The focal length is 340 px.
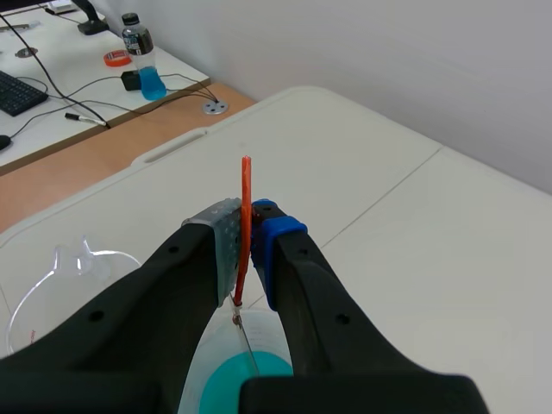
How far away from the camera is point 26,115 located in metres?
0.929

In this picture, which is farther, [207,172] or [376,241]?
[207,172]

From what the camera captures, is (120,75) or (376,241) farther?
(120,75)

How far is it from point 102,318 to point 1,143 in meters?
1.025

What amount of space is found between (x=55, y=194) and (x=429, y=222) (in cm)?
75.0

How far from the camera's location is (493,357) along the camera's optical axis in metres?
0.286

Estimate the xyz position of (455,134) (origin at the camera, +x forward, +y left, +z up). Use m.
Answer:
(0.583, -0.304, 0.121)

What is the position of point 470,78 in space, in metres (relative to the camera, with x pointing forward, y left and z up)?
(0.515, -0.292, 0.195)

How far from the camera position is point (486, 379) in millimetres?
275

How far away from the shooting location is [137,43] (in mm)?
852

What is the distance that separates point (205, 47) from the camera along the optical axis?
1005 millimetres

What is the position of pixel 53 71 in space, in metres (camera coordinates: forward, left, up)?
(1.105, 0.758, 0.444)

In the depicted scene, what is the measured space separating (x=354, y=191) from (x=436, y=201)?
0.099 meters

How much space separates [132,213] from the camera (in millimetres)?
406

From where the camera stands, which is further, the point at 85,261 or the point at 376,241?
the point at 376,241

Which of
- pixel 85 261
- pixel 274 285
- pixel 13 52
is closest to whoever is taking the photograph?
pixel 274 285

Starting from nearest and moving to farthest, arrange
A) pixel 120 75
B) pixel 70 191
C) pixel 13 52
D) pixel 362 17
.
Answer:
pixel 362 17 → pixel 70 191 → pixel 120 75 → pixel 13 52

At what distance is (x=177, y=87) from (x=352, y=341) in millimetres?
1066

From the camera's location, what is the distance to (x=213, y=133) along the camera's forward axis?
1.654ft

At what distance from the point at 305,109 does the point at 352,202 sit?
0.204m

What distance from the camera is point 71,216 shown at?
1.321ft

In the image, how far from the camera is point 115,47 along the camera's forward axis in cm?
120.8

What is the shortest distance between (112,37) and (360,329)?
1.534 meters
